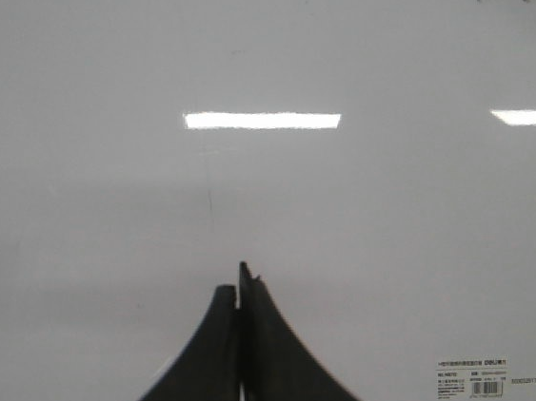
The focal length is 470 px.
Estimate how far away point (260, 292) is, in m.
0.107
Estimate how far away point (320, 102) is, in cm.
30.6
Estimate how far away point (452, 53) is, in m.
0.304
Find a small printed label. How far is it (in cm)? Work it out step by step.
Position in the image: (466, 378)
Opposite edges: (437, 378), (506, 377)
Size in the image = sqrt((506 - 437)**2 + (378 - 377)**2) = 69 px
Real size ~ 4.7 cm
Distance from the camera = focal length * real size / size in the image = 470 * 4.7 / 69 = 32.0 cm
